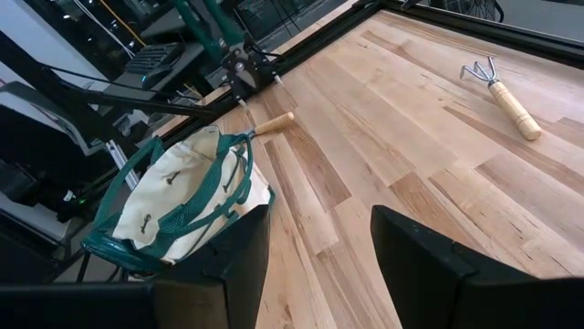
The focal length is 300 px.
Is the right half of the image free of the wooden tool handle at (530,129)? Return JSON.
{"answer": "no"}

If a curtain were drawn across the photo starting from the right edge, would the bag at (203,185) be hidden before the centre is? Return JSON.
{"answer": "no"}

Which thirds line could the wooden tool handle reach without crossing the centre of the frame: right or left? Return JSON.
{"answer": "right"}

